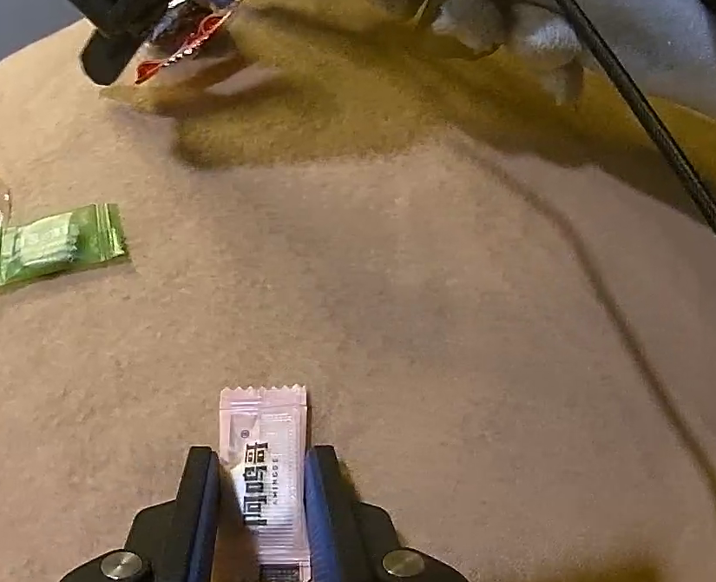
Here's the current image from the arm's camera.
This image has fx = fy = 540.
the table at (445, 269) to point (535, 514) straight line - 7.8 cm
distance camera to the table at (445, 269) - 16.5 cm
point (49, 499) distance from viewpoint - 11.1 cm
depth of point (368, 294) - 15.7 cm
